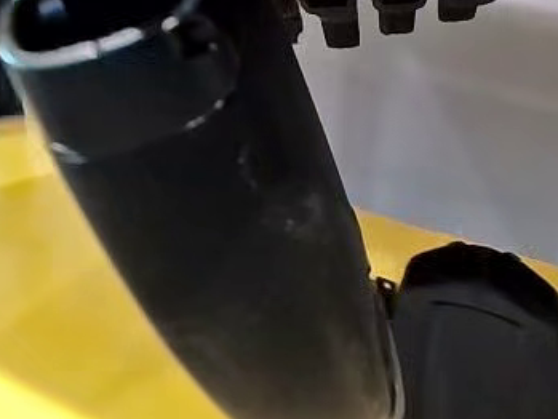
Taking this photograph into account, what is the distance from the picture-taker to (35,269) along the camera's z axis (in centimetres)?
43.5

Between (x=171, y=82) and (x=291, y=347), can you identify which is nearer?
(x=171, y=82)

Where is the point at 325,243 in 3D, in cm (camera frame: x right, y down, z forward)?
(0.7, 0.5, 7.4)

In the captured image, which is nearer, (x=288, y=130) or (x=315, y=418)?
(x=288, y=130)

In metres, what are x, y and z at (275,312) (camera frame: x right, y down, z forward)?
(0.000, 0.015, 0.077)

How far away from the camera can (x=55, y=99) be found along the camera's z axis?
0.060 meters

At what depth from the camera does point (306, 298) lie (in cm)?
7.7

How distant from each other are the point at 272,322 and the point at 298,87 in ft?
0.119

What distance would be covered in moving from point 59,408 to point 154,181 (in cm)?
28.4

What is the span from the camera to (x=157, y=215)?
68 mm

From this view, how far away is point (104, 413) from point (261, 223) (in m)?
0.273

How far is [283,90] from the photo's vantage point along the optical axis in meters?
0.064

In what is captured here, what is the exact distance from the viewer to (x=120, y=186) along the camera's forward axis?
2.60 inches

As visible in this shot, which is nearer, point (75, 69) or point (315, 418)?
point (75, 69)

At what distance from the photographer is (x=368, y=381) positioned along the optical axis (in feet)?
0.303

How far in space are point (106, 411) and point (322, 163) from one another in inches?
10.96

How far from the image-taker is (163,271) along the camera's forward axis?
0.073m

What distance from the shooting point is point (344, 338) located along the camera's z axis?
8.4cm

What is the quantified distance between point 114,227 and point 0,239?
45.9cm

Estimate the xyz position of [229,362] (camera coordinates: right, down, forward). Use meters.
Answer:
(-0.007, 0.024, 0.083)

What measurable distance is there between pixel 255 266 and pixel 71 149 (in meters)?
0.028
